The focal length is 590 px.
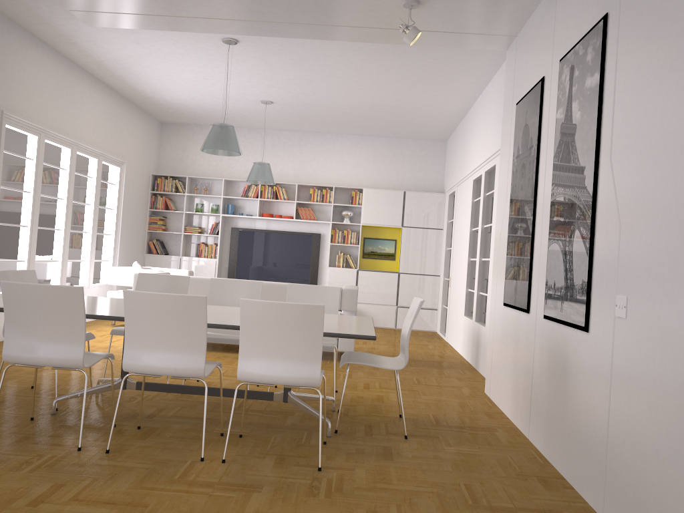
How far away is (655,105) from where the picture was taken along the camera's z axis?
2673 millimetres

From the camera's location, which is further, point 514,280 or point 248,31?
point 248,31

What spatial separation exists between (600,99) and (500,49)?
2692 millimetres

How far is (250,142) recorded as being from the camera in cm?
1112

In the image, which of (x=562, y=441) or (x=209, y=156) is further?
(x=209, y=156)

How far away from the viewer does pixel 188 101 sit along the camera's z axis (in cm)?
938

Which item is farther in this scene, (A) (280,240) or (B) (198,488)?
(A) (280,240)

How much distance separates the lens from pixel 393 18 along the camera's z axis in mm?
5202

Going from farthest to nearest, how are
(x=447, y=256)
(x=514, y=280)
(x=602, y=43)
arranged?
(x=447, y=256) → (x=514, y=280) → (x=602, y=43)

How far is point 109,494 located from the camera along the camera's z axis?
2.79 meters

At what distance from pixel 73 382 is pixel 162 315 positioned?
2169 mm

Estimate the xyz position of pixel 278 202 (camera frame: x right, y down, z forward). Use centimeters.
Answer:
(-118, -77, 1099)

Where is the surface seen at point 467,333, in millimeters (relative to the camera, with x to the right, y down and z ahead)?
(1623, 1154, 7632)

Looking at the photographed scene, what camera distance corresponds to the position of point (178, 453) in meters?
3.41

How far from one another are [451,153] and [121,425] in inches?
307

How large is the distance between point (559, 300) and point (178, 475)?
96.5 inches

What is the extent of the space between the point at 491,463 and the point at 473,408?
1409mm

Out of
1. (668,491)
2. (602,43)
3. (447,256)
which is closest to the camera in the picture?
(668,491)

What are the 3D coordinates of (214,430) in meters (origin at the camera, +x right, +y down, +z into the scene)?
(-0.84, 1.22, 3.89)

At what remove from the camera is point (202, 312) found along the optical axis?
10.9ft

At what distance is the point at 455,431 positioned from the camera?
428 cm

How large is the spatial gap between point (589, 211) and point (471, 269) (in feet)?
15.2

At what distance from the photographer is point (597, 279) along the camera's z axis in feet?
10.5
